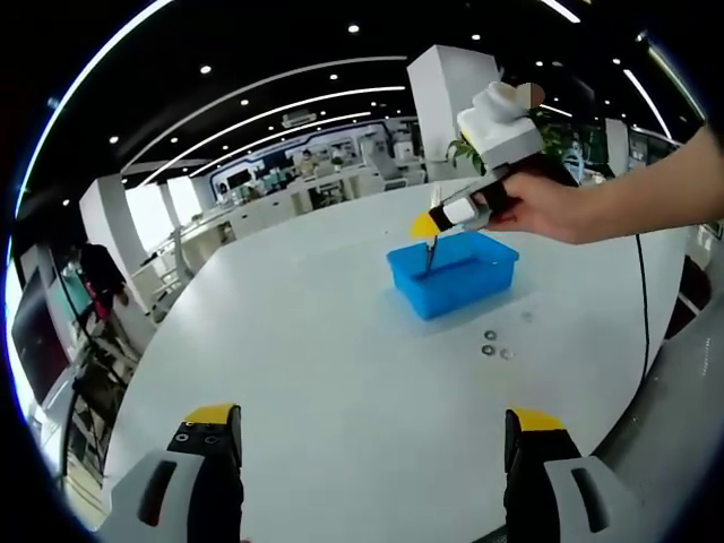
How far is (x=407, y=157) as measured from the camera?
318.2 centimetres

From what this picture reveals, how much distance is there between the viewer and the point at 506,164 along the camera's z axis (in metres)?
0.165

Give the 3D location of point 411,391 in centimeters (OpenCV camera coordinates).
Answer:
(3.6, 9.8, 22.2)

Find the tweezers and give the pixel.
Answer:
(431, 255)

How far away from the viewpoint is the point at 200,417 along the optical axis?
0.077m

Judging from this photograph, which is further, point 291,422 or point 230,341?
point 230,341

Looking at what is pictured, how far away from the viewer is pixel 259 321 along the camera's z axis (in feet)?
1.243

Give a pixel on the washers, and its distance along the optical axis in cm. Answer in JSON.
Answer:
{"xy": [490, 352], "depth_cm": 23.8}

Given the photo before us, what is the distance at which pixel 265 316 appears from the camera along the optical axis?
1.275 ft

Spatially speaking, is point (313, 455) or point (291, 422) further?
point (291, 422)

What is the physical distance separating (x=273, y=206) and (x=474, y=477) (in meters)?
2.719

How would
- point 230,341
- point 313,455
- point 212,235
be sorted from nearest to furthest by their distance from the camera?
point 313,455, point 230,341, point 212,235

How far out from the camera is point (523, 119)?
0.416 ft

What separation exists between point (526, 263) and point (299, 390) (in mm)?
413

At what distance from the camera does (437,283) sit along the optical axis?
0.361 meters

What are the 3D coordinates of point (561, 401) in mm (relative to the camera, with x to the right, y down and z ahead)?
(182, 105, 161)

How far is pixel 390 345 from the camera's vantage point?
281 mm

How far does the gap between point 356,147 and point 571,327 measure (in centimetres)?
559.0

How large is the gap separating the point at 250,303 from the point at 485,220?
0.438m
